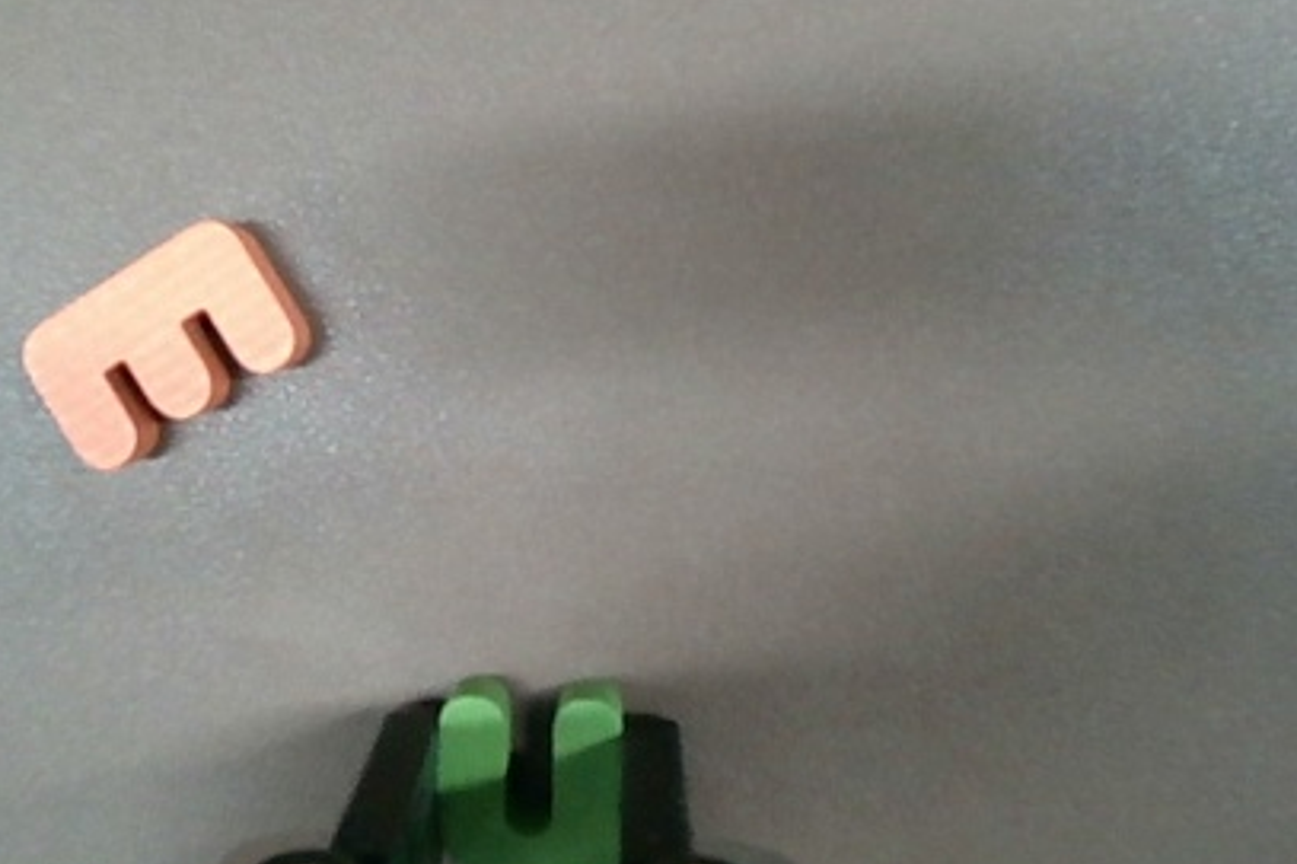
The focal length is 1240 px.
Would denying that the green letter at pixel (530, 782) is to the right of the orange letter at pixel (170, 342) be a mistake?
Yes.

If the arm must grab whichever item is horizontally nearer the right edge of the image, which does it take, the orange letter at pixel (170, 342) or the green letter at pixel (530, 782)?
The green letter.

